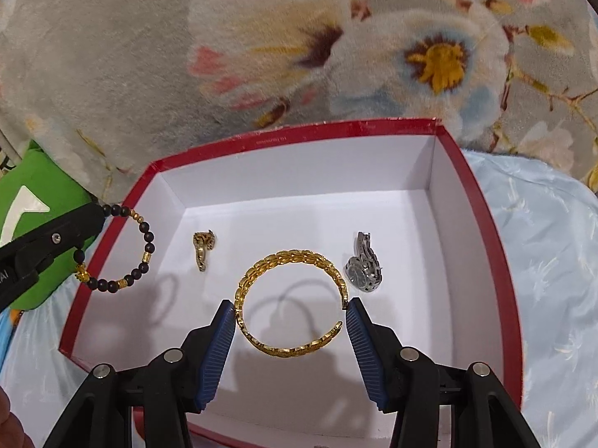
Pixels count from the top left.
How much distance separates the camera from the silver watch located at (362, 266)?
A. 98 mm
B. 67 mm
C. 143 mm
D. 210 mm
D.
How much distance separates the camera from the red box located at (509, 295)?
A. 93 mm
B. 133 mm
A.
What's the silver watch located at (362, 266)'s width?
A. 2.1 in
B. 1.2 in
B.
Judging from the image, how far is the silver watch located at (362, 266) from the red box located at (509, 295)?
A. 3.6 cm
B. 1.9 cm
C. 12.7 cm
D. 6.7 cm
C.
